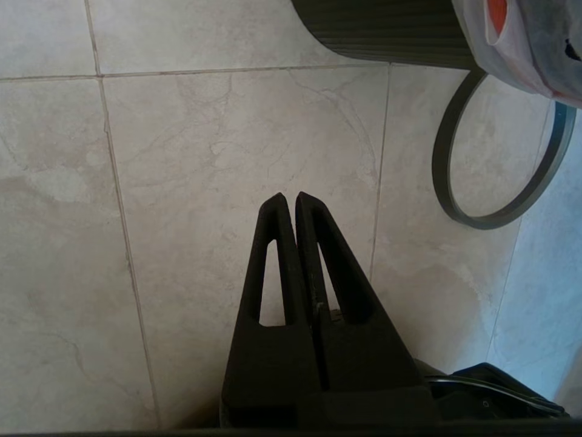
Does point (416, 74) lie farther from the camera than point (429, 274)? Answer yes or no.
No.
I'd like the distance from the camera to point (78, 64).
Looks like 12.3 inches.
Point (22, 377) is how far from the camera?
It's about 14.8 inches away.
